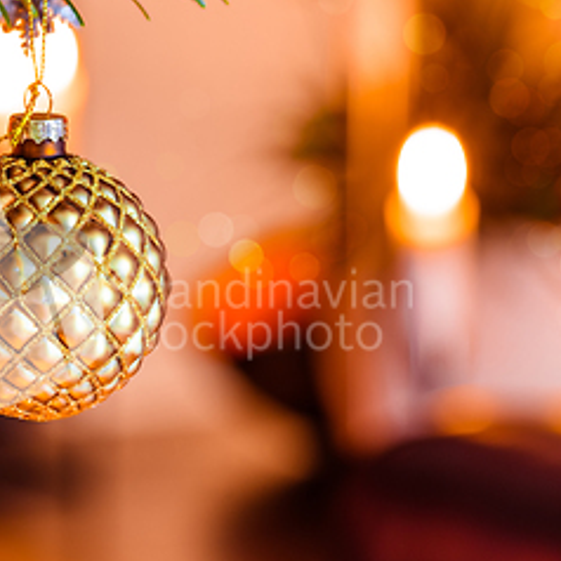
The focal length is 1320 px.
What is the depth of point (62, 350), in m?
0.307
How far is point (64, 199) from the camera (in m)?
0.308
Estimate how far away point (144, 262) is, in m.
0.312
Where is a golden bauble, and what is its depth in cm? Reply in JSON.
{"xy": [41, 281], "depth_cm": 30.6}
